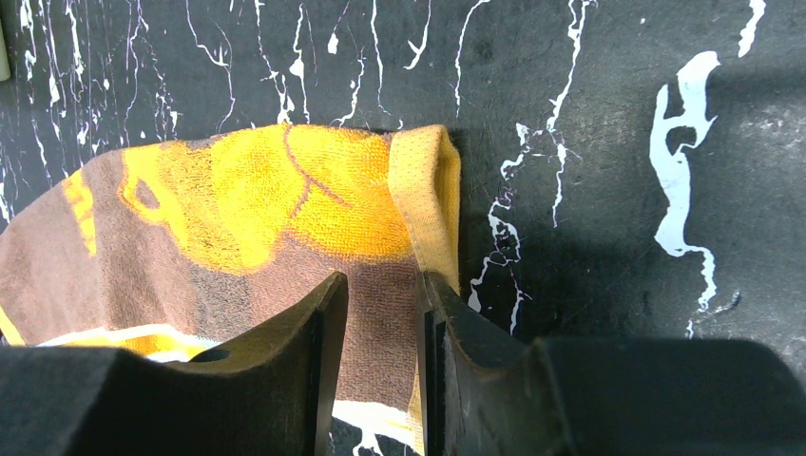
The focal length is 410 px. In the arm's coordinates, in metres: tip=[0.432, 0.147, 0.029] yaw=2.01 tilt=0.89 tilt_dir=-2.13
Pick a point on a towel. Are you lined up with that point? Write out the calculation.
Towel: pixel (185, 237)
Where the gripper would land if lowered vertically: (394, 274)
Offset right in the picture ≈ -0.133 m
Offset up in the picture ≈ 0.002 m
Picture right, in the arm's axes = (cos(yaw), sin(yaw)) = (cos(2.01), sin(2.01)) = (-0.425, 0.905)
Picture up, in the arm's axes = (-sin(yaw), cos(yaw)) = (-0.905, -0.425)
Move = offset right · picture right + offset up · picture up = -0.133 · (-0.425, 0.905) + 0.002 · (-0.905, -0.425) = (0.055, -0.121) m
Target = tip + move = (0.432, 0.147) + (0.055, -0.121) = (0.487, 0.026) m
Distance to move = √(0.055² + (-0.121)²) = 0.133 m
Lined up (within 0.02 m)? 0.133 ≥ 0.02, so no
